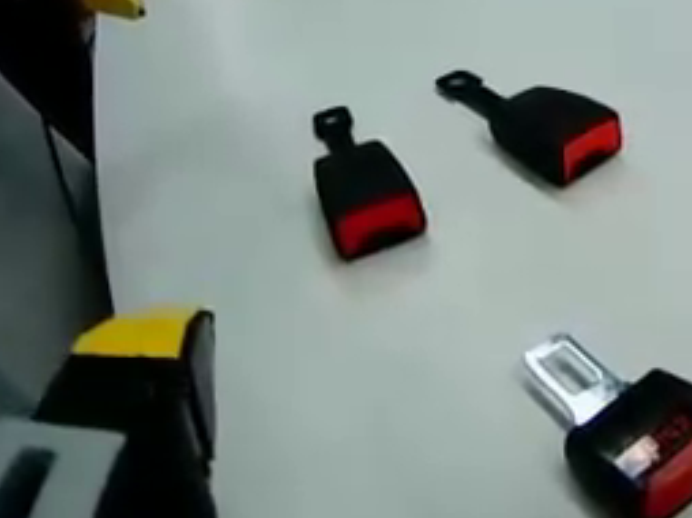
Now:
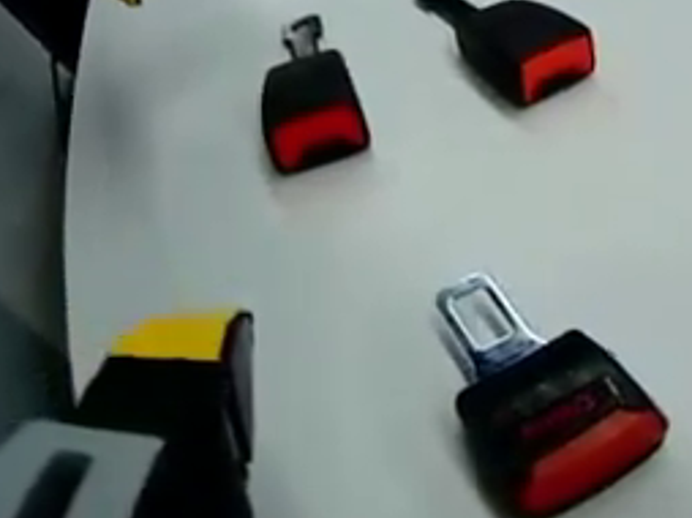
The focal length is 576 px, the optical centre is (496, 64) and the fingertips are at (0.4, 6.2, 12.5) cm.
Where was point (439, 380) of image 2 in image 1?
[535, 427]
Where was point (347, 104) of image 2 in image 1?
[406, 193]
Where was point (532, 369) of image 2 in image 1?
[626, 405]
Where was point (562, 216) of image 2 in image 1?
[616, 278]
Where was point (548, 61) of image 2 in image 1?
[583, 143]
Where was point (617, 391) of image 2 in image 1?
out of view
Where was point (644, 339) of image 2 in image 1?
out of view
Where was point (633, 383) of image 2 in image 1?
out of view
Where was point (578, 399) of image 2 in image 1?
[672, 424]
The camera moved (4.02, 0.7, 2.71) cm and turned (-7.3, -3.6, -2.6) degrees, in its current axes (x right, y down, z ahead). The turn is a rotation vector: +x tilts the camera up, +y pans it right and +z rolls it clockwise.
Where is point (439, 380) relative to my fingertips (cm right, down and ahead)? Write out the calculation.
Match in image 1: (535, 427)
Lens distortion: too large to triangulate
Depth by eye ≈ 17.3 cm
Right of the camera ≈ -1.9 cm
Down from the camera ≈ 10.7 cm
Offset = (right, down, depth) - fingertips = (-1.9, 10.7, 17.3) - (0.4, 6.2, 12.5) = (-2.3, 4.5, 4.8) cm
Would closing now pinch that exact spot? no
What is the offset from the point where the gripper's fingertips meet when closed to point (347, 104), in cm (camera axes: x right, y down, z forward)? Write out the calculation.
Match in image 1: (406, 193)
Lens distortion: small
With the camera's turn undone = (406, 193) rotated by (7.3, 3.6, 2.6) degrees = (440, 114)
Disparity in x = 440 - 347 = 93 px
Pixels from centre = 440 - 496 = -56 px
Depth = (focal length · move right - pixels from centre · move ahead) / disparity = (576 · 4.02 - (-56) · 2.71) / 93 = (2315.52 - (-151.76)) / 93 = 2467.28 / 93 = 26.5 cm
Right of the camera ≈ -7.1 cm
Down from the camera ≈ 1.9 cm
Offset = (right, down, depth) - fingertips = (-7.1, 1.9, 26.5) - (0.4, 6.2, 12.5) = (-7.5, -4.3, 14.0) cm
Would closing now pinch that exact spot? no
